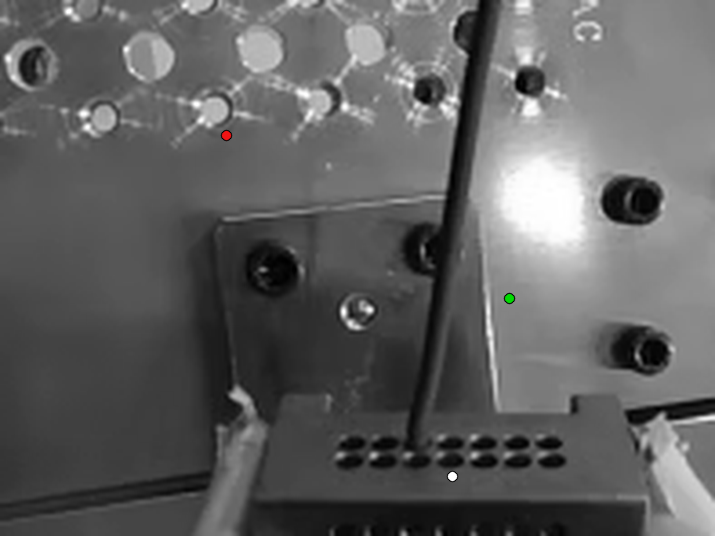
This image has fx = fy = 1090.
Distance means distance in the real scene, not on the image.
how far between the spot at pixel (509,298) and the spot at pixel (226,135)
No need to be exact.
They're about 0.06 metres apart.

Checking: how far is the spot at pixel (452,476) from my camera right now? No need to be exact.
Approximately 0.12 metres.

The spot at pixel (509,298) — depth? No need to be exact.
That's 0.22 metres.

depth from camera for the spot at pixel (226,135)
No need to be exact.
The camera is 0.20 metres from the spot at pixel (226,135).

